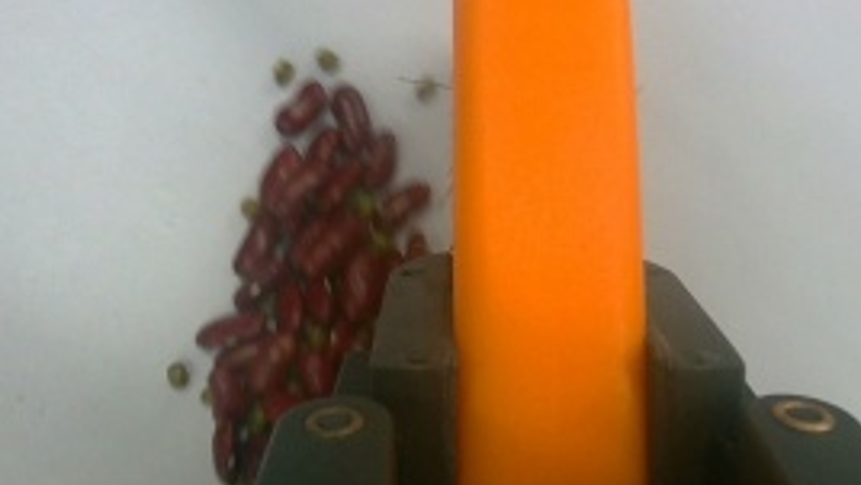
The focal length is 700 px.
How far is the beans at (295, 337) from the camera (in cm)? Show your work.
True size ≈ 8.7 cm
Edge pixels: (243, 481), (372, 125)
Size in pixels = √((372 − 243)² + (481 − 125)²) = 379 px
Distance = focal length × true size / size in pixels = 700 × 8.7 / 379 = 16.1 cm
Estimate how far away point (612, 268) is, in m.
0.069
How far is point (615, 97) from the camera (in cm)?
7.2
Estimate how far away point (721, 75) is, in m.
0.188
